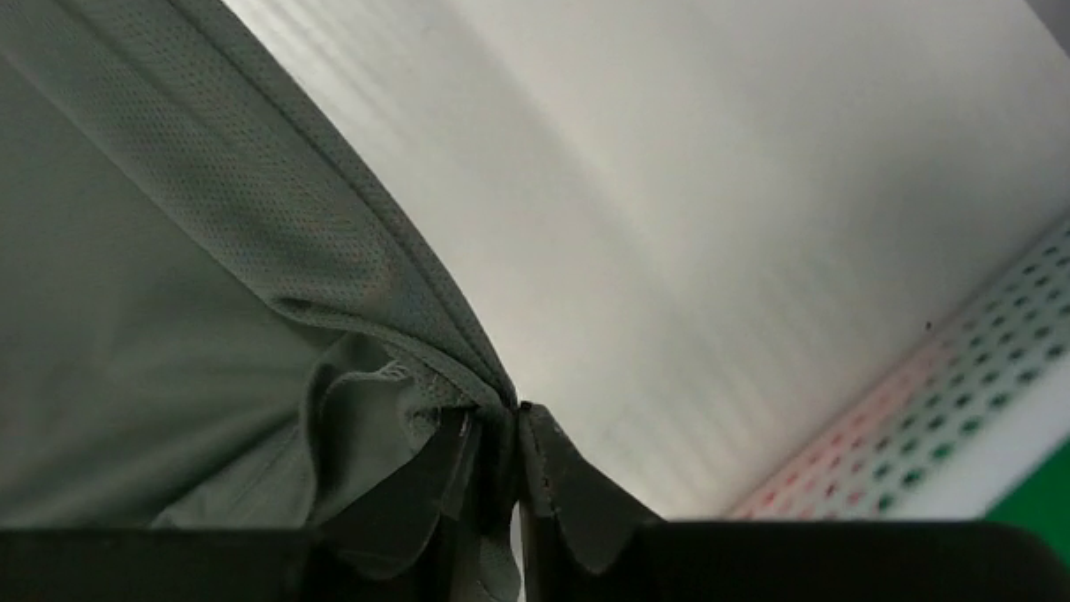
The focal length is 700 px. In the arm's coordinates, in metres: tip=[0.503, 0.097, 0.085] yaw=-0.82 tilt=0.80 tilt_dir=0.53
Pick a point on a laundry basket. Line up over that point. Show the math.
Laundry basket: at (982, 380)
Going straight down, the gripper lands at: (499, 417)
Gap right in the picture ≈ 0.127 m
Gap up in the picture ≈ 0.002 m
Picture right, in the arm's axes = (cos(yaw), sin(yaw)) = (cos(-0.82), sin(-0.82)) = (0.682, -0.731)
Picture up, in the arm's axes = (-sin(yaw), cos(yaw)) = (0.731, 0.682)
Move = gap right × picture right + gap up × picture up = 0.127 × (0.682, -0.731) + 0.002 × (0.731, 0.682) = (0.088, -0.091) m
New position = tip + move = (0.503, 0.097) + (0.088, -0.091) = (0.591, 0.006) m
Length of the move = √(0.088² + (-0.091)²) = 0.127 m
Already lined up (within 0.02 m)? 0.127 ≥ 0.02, so no
